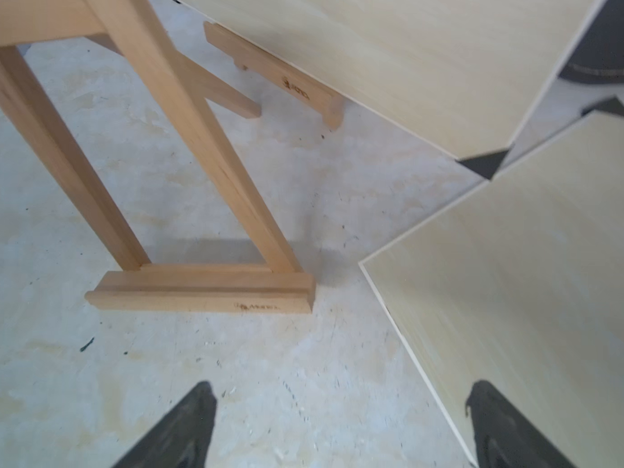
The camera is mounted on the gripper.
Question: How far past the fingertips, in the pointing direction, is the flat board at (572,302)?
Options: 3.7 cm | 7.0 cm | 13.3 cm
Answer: 13.3 cm

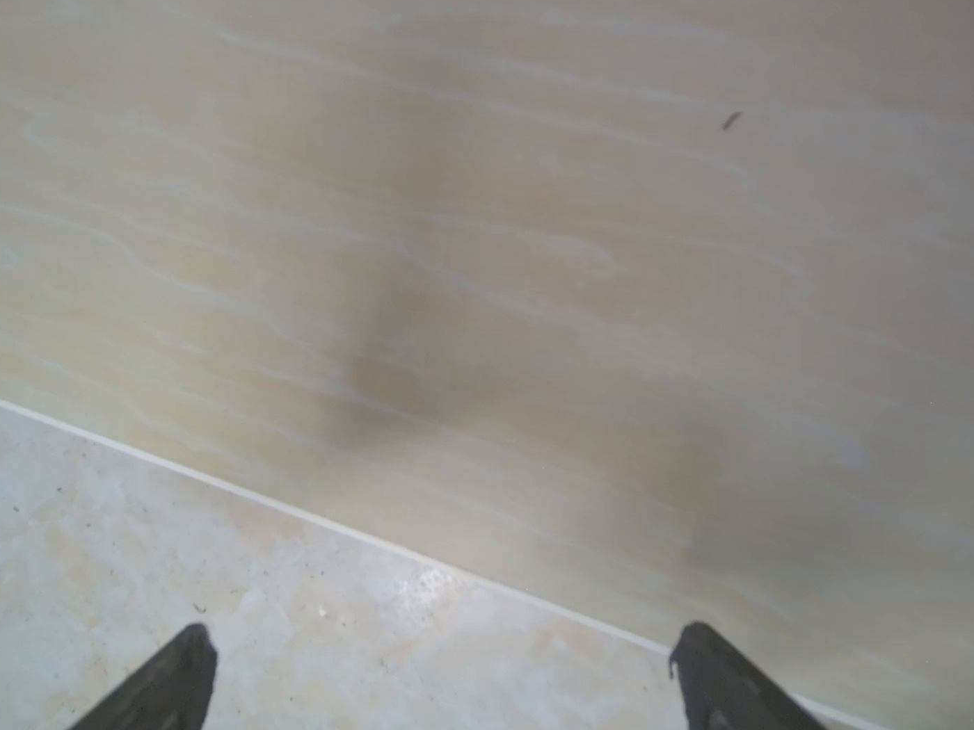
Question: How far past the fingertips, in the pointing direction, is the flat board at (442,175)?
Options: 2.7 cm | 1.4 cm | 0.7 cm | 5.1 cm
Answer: 5.1 cm

